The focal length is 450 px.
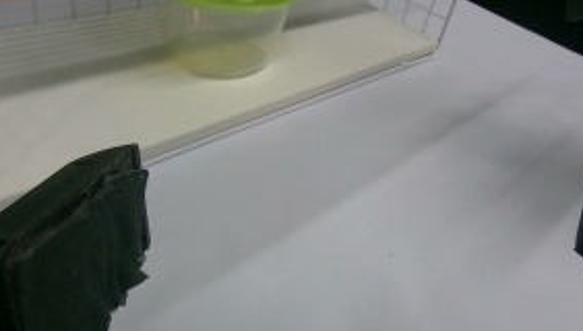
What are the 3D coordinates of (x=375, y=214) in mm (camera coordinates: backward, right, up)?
(-263, 50, -28)

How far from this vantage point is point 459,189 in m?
0.293

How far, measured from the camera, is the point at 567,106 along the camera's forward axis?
413 millimetres

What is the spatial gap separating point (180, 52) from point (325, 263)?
17.5 cm

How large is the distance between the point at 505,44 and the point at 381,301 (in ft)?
1.333

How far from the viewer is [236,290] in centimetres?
21.3

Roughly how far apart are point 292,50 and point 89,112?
0.548ft

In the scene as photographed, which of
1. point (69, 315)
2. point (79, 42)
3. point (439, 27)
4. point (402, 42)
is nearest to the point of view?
point (69, 315)

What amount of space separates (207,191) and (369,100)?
0.164 metres

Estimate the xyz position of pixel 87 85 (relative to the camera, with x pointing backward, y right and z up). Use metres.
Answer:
(-0.284, -0.126, 0.050)

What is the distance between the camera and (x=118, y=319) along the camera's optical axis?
194 millimetres

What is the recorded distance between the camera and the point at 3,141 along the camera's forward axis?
237 millimetres

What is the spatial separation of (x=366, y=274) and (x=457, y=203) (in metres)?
0.091

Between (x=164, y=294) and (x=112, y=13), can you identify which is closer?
(x=164, y=294)

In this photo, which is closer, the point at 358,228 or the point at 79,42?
the point at 358,228

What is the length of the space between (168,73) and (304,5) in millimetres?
188

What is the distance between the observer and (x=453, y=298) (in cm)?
22.7

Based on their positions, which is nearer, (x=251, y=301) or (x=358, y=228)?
(x=251, y=301)

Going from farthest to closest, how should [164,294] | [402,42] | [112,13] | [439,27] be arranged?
[439,27] > [402,42] > [112,13] > [164,294]

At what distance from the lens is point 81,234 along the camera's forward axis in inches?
2.76

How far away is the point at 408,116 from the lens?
34.9 cm

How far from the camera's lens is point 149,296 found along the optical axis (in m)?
0.203

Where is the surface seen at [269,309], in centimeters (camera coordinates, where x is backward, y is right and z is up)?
(-20.8, -0.9, -6.5)
